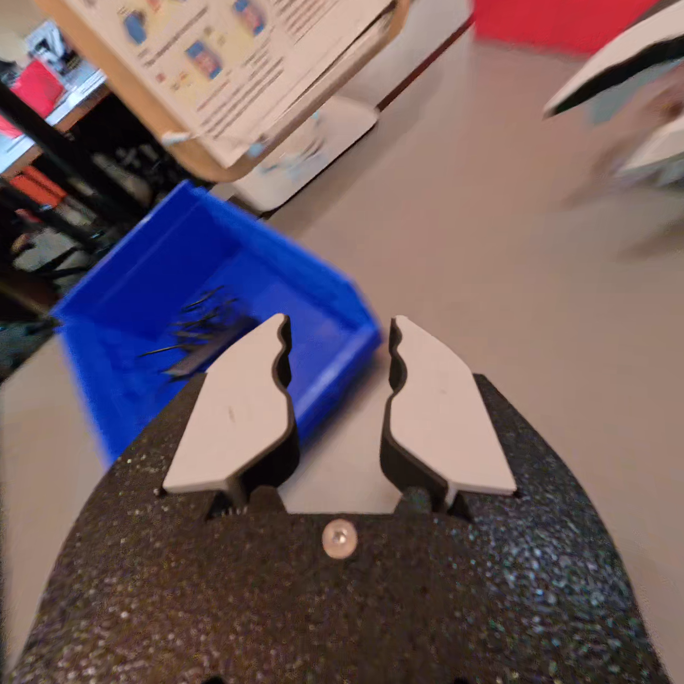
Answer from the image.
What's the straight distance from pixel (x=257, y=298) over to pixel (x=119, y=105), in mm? 1454
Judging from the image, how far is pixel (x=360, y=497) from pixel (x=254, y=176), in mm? 491
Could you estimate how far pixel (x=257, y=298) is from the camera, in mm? 363
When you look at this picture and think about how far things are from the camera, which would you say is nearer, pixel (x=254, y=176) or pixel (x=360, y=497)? pixel (x=360, y=497)
